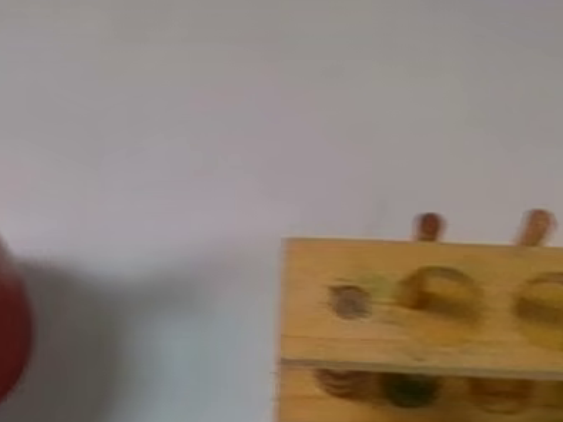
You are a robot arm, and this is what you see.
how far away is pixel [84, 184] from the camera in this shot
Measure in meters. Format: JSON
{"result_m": 0.371}
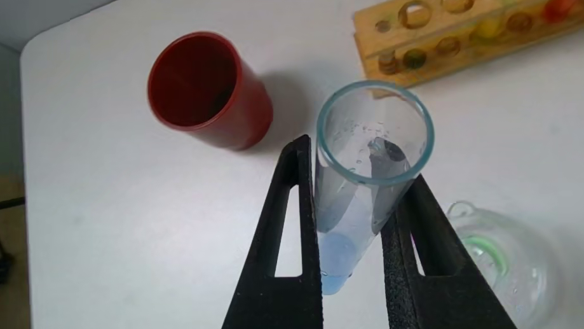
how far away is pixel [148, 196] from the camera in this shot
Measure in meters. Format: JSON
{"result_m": 0.420}
